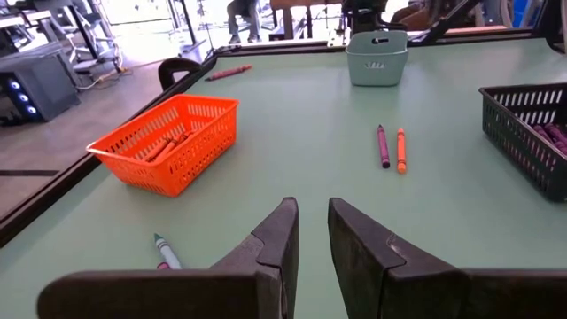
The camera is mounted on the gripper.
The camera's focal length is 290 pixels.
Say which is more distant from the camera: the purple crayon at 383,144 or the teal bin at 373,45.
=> The teal bin, I'd say.
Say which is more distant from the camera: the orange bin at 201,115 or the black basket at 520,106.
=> The orange bin, I'd say.
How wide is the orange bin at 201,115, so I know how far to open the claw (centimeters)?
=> It measures about 17.4 centimeters.
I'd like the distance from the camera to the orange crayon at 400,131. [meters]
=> The depth is 0.386 meters.
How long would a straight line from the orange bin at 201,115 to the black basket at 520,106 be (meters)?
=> It comes to 0.426 meters.
